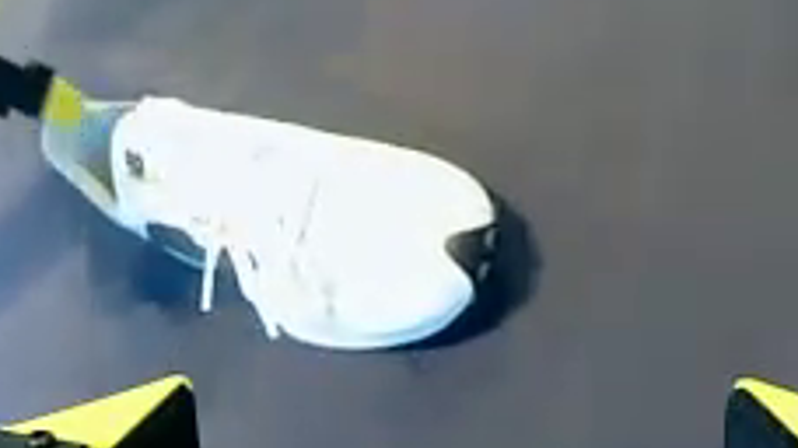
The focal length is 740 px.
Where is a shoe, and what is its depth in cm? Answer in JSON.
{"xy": [358, 243], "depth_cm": 31.9}
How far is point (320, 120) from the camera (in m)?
0.459
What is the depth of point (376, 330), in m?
0.318
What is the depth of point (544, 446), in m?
0.312
